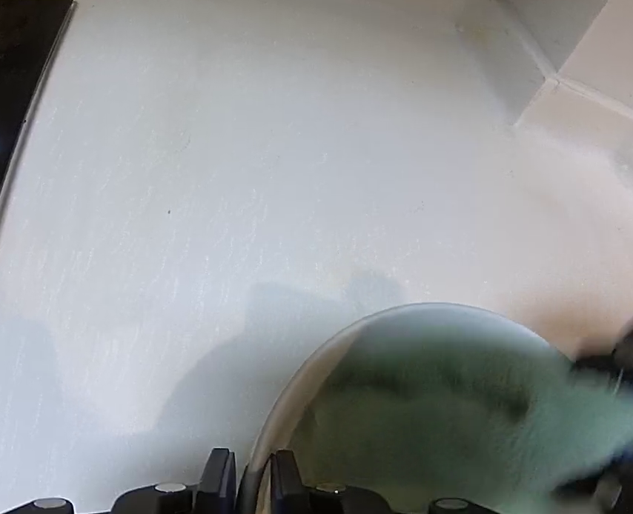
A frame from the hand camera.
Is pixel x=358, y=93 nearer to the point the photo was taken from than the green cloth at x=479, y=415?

no

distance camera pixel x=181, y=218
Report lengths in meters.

0.267 meters

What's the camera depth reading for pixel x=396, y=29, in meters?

0.465 meters

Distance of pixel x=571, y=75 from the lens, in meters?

0.406 meters

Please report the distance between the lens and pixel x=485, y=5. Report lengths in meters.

0.475 meters

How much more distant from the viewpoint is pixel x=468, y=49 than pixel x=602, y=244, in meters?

0.105 meters

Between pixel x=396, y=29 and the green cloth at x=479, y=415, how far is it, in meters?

0.381 meters

